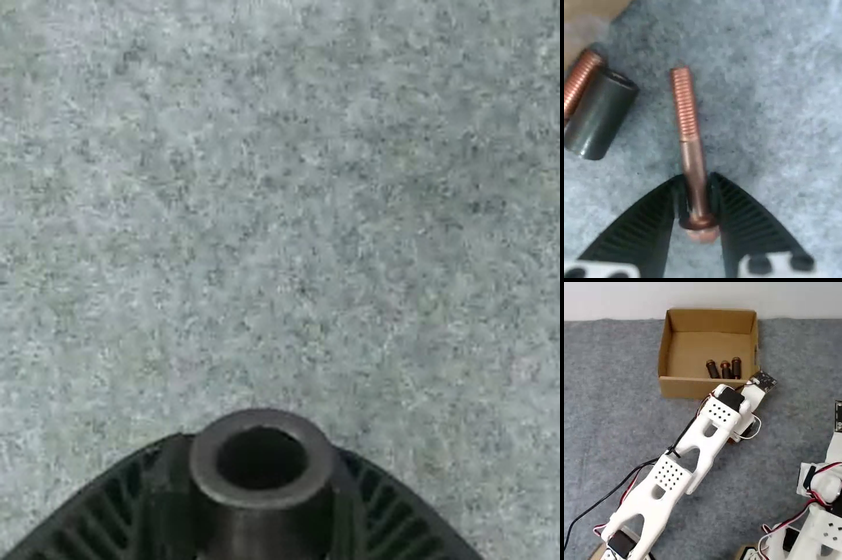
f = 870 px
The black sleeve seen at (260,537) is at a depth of 117 mm.
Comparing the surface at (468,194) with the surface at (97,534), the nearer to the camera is the surface at (97,534).
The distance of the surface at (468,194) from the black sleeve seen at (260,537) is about 165 mm.
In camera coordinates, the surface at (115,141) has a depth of 253 mm.
